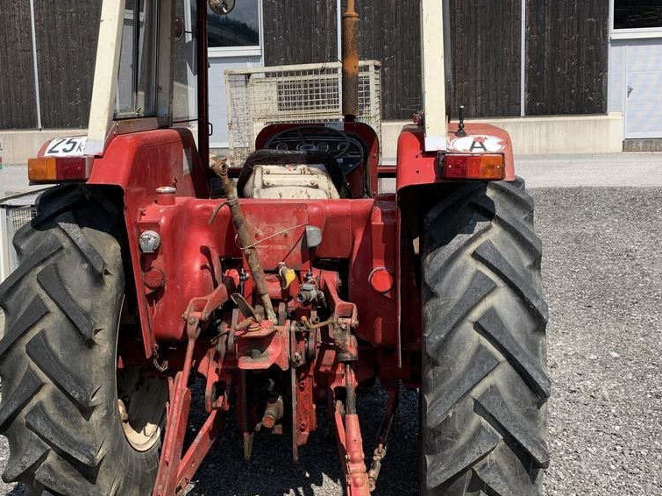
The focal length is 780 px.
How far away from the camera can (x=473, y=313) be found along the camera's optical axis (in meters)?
2.84

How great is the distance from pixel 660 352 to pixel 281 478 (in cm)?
324

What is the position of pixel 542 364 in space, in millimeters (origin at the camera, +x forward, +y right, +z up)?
(2906, 751, -411)

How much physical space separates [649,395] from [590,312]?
181cm

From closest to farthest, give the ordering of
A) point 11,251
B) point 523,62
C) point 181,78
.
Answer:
1. point 181,78
2. point 11,251
3. point 523,62

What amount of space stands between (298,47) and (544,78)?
5.27m

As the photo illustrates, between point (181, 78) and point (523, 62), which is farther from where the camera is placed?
point (523, 62)

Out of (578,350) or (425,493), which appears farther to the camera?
(578,350)

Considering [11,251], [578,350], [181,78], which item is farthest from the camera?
[11,251]

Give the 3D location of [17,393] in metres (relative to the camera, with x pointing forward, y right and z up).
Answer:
(2.89, -1.18, -0.55)

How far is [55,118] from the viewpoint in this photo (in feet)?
58.4

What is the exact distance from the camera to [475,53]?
16.7 m

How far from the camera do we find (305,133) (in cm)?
488

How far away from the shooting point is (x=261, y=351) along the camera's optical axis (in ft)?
10.0

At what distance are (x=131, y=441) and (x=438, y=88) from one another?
6.48 feet

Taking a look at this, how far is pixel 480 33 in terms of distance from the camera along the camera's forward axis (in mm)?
16608

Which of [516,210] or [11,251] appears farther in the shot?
[11,251]

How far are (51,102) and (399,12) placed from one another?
8.30m

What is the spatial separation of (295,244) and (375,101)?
22.9 feet

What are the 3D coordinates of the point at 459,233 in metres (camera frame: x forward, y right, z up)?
(2.93, 0.47, 0.06)

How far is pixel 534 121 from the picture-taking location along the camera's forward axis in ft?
55.2

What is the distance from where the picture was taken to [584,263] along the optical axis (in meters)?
8.36

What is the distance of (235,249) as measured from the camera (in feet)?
11.5
